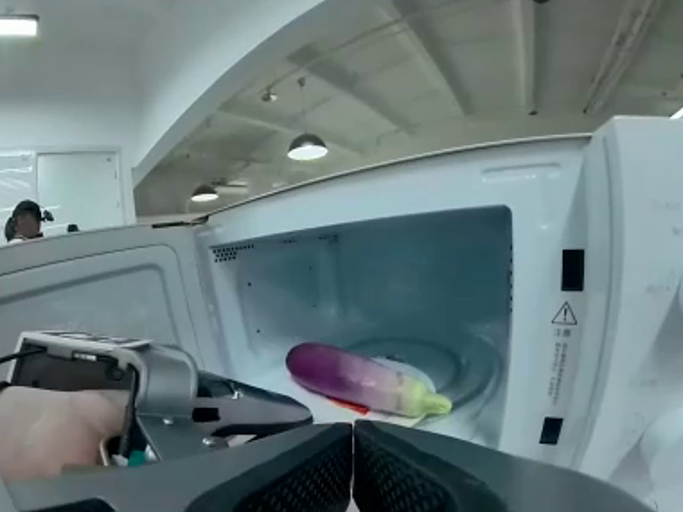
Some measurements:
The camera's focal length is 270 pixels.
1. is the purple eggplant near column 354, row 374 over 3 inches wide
No.
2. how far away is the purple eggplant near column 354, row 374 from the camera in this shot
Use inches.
9
